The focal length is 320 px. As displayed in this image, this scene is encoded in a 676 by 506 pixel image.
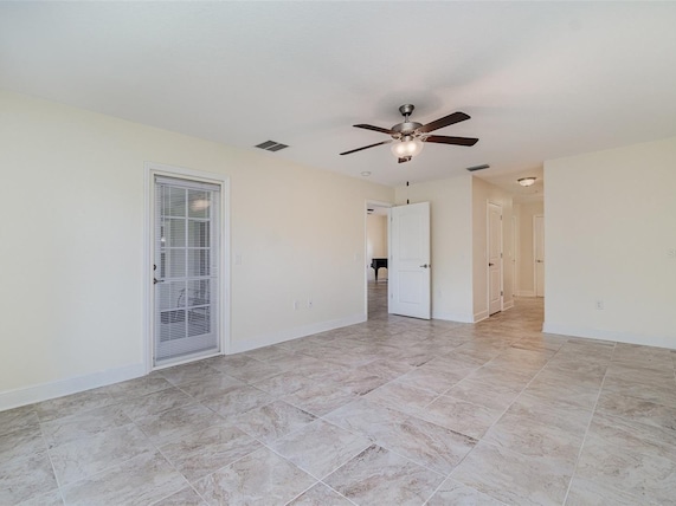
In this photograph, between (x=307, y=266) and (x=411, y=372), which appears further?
(x=307, y=266)

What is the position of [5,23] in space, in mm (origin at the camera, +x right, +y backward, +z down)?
(-1935, -1807, -1338)

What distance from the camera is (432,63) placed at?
224cm

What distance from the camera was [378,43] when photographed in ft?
6.69

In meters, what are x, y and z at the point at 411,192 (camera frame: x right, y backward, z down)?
(1.42, -6.22, -1.19)

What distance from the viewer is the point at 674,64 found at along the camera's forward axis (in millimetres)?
2328

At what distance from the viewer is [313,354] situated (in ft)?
12.7

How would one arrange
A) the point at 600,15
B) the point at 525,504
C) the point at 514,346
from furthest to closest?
the point at 514,346 > the point at 600,15 > the point at 525,504

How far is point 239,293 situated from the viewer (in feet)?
13.0

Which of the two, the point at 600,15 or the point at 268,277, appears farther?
the point at 268,277

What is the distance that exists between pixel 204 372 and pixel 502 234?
19.9 feet

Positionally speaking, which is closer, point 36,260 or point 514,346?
point 36,260

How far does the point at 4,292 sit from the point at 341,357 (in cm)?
312

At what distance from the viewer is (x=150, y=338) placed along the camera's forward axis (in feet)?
10.7

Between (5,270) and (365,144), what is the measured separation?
360 centimetres

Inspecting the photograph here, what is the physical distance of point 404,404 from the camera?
8.34 feet

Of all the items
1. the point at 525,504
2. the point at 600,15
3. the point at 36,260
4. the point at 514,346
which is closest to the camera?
the point at 525,504

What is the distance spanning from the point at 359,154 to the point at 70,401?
3.94 m

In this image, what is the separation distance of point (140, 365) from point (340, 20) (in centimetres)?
347

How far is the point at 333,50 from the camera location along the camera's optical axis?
2102 millimetres

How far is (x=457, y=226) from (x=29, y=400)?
5.79m

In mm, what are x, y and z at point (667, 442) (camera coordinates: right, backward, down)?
(2059, -2036, 1191)

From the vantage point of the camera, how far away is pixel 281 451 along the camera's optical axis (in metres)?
1.95
